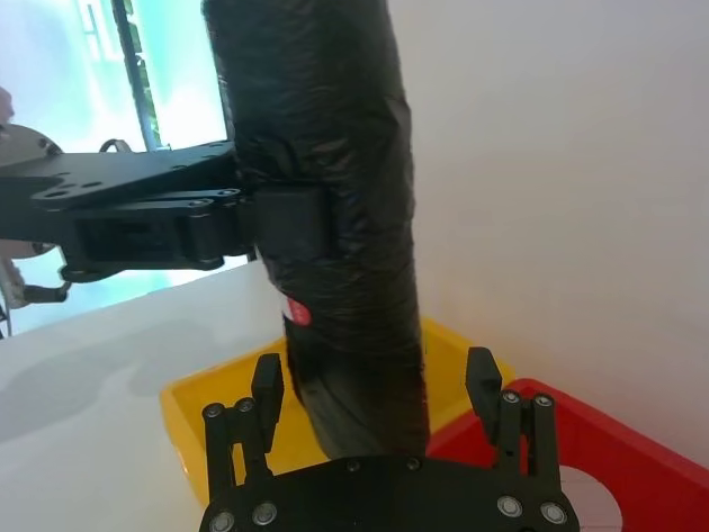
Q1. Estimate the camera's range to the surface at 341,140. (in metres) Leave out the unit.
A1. 0.113

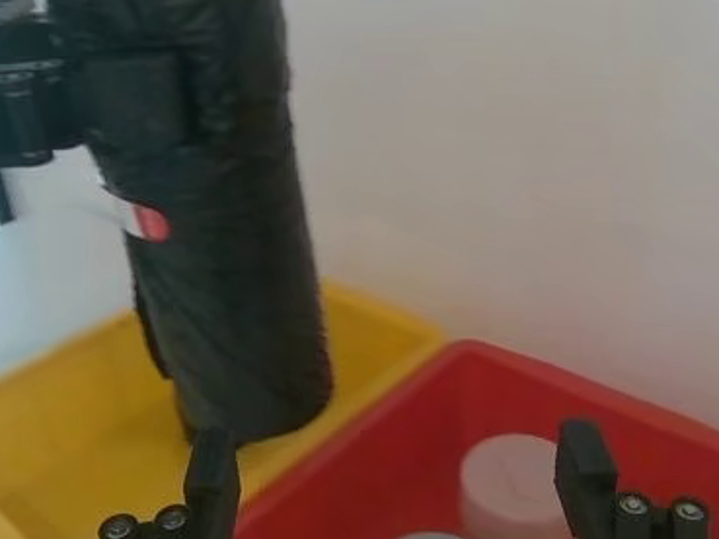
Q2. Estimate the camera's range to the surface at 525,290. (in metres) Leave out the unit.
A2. 0.463

